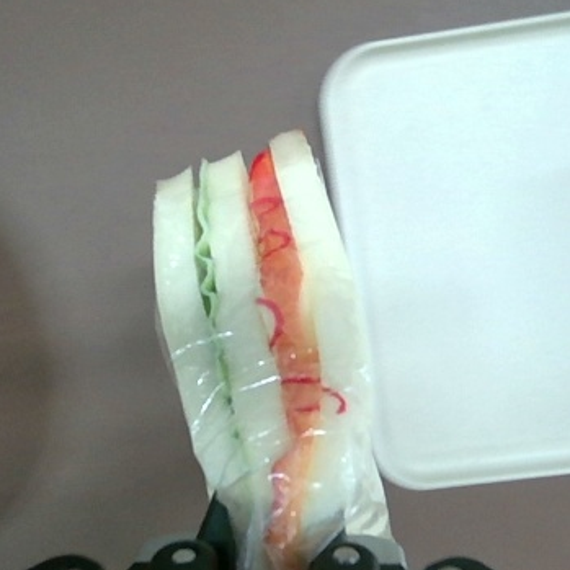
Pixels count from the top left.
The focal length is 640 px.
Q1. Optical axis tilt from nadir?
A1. 11 deg

